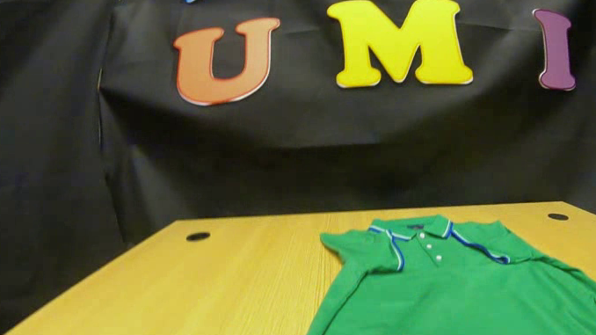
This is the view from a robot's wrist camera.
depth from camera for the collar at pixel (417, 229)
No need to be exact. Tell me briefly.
453 millimeters.

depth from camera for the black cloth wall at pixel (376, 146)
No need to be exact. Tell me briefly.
643 millimeters.

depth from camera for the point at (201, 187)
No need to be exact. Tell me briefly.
752 millimeters.

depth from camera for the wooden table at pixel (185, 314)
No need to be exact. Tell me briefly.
287 millimeters.

